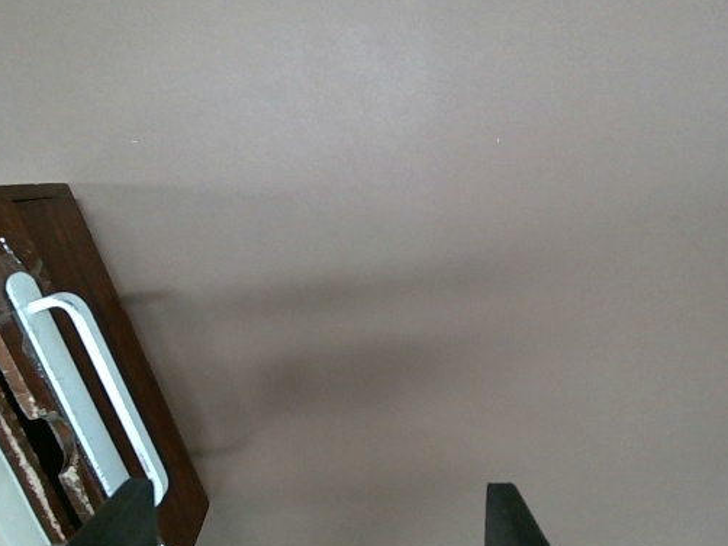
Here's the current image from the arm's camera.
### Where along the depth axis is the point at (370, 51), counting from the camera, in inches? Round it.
20 in, roughly.

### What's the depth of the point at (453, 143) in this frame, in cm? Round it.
52 cm or so.

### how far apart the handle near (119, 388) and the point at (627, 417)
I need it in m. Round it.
I'd say 0.50 m.

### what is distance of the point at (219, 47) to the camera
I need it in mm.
The camera is 494 mm from the point at (219, 47).

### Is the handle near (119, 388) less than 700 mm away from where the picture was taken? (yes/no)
Yes.

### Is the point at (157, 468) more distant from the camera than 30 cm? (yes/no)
Yes.

